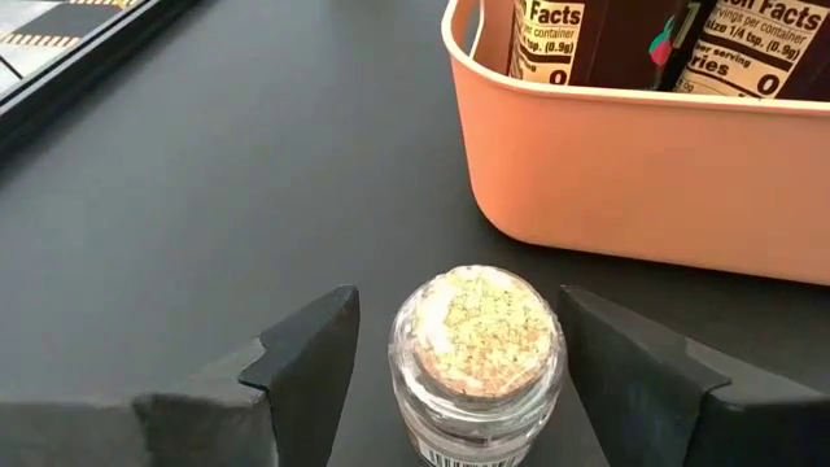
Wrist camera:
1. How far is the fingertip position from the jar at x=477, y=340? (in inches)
1.0
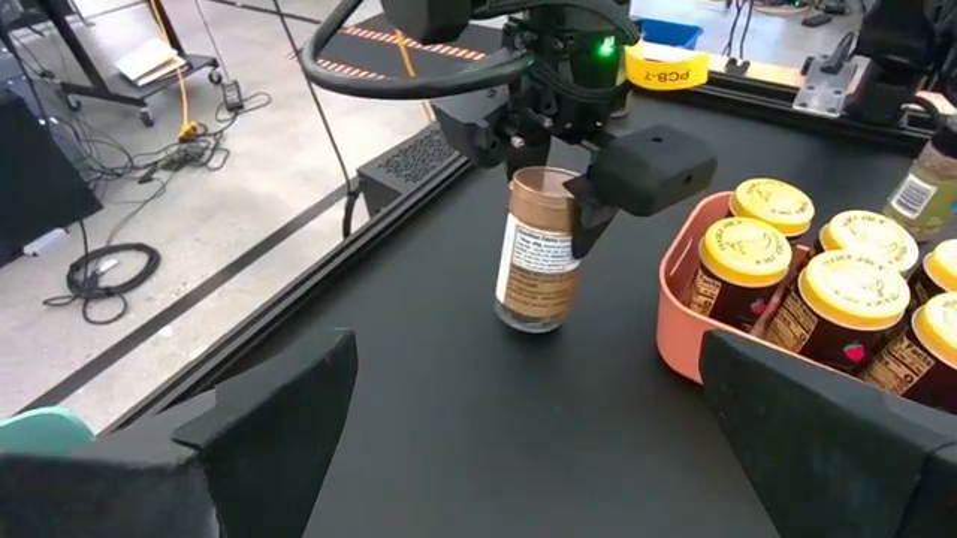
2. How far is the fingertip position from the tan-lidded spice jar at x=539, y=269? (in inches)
9.0
